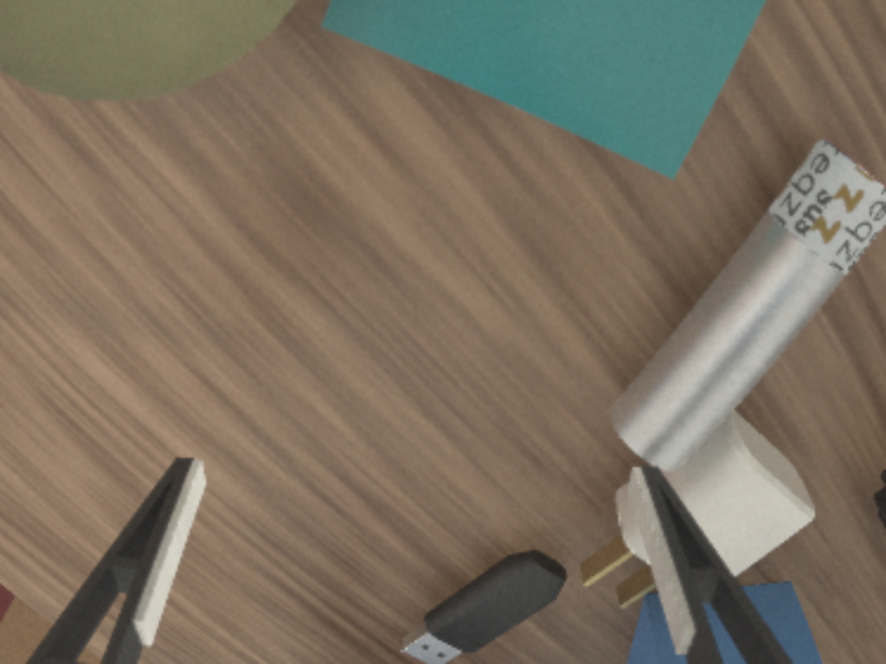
Left or right: where is the charger at pixel column 723, row 501 relative to the jaws?
[1] left [2] right
[2]
State the distance between the gripper fingertips and the battery.
[1] 6.5 centimetres [2] 3.0 centimetres [3] 4.4 centimetres [4] 2.1 centimetres
[1]
Shift needed to aim at the plug at pixel column 486, row 608, excluding any forward motion?
[1] right 1.6 centimetres, down 5.6 centimetres [2] right 1.6 centimetres, up 5.6 centimetres
[1]
Please say distance from gripper finger tip until the surface at column 420, row 299.
[1] 3.3 centimetres [2] 7.3 centimetres
[1]
Please estimate how far the plug at pixel column 486, row 608 lies ahead of the gripper tips along its pointing axis. Measure in cm.
1.7 centimetres
Where along the depth axis is the charger at pixel column 723, row 501, counting from the camera?
[1] 5.8 centimetres [2] 8.9 centimetres [3] 13.5 centimetres
[3]
